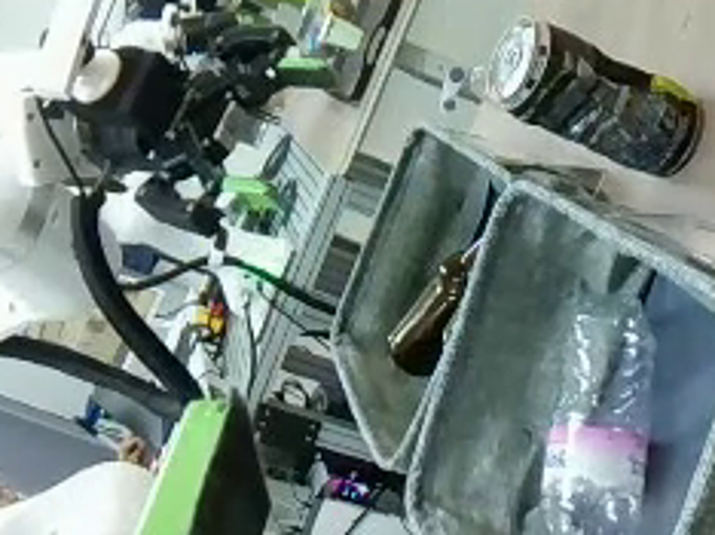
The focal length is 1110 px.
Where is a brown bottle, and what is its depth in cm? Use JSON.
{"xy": [404, 346], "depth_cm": 89.3}
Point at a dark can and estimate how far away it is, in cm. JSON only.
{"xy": [554, 77], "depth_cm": 63.7}
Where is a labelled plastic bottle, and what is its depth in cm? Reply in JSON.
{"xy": [600, 429], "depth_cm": 57.4}
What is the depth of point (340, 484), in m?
2.546
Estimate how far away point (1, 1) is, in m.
5.030
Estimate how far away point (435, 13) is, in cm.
238.2
